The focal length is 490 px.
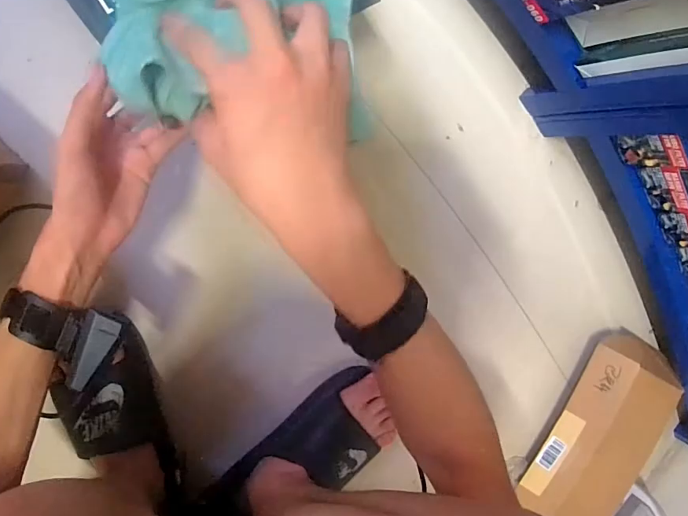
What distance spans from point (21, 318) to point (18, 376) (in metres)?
0.044

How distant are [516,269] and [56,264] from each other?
0.558 m

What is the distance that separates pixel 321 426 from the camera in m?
0.552

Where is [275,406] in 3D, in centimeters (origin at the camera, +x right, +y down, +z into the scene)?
(-7.7, 17.6, 55.2)

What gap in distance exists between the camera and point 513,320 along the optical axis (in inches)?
25.82

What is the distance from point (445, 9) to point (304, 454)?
565 millimetres

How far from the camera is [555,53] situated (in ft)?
1.584

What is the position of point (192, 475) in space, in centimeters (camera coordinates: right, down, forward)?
(-17.4, 26.7, 52.5)

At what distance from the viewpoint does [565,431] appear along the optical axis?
660mm

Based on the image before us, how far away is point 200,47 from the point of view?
0.252 meters

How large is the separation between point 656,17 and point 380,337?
0.461 m

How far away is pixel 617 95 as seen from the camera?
0.471 meters

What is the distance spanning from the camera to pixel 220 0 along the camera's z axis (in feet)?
0.890

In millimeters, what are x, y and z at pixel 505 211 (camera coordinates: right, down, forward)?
(216, -60, 615)

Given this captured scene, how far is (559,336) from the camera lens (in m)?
0.682

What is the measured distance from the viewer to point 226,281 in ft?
1.708
